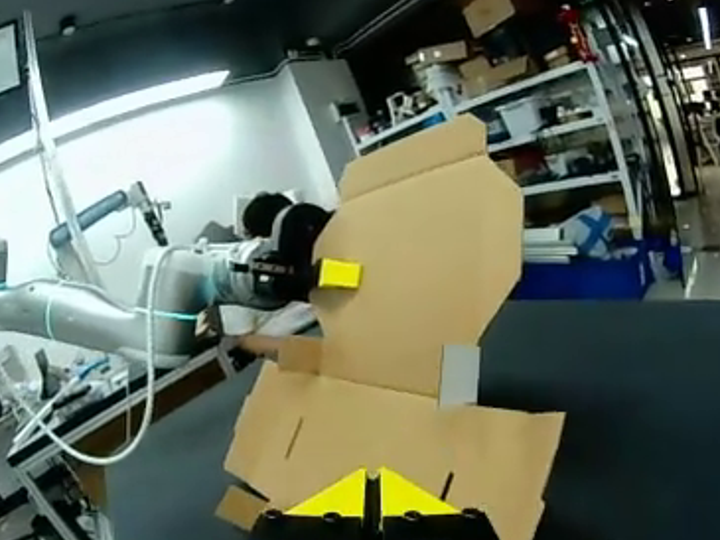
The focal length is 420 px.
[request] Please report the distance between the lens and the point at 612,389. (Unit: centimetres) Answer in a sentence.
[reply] The distance between the lens and the point at 612,389 is 35 centimetres.
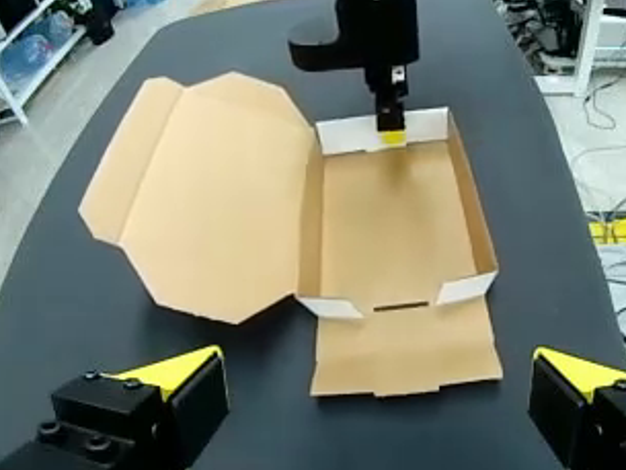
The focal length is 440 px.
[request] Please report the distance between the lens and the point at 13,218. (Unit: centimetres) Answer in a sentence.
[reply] The distance between the lens and the point at 13,218 is 189 centimetres.
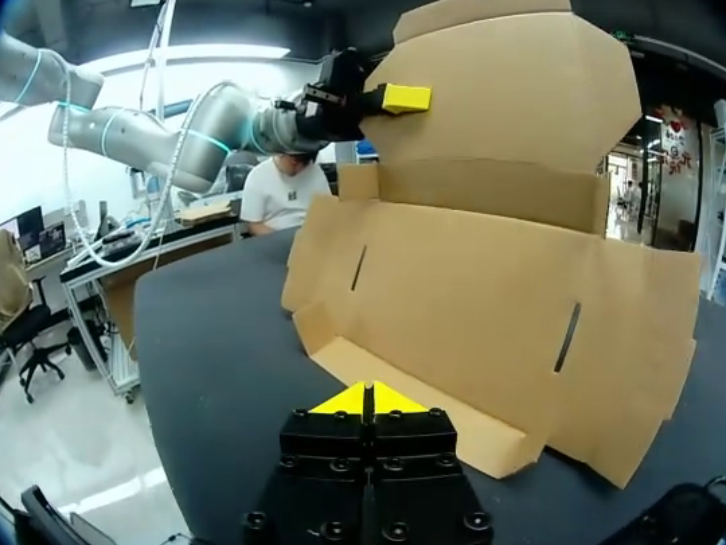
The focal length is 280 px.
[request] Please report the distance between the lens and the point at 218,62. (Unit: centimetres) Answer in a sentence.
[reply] The distance between the lens and the point at 218,62 is 225 centimetres.
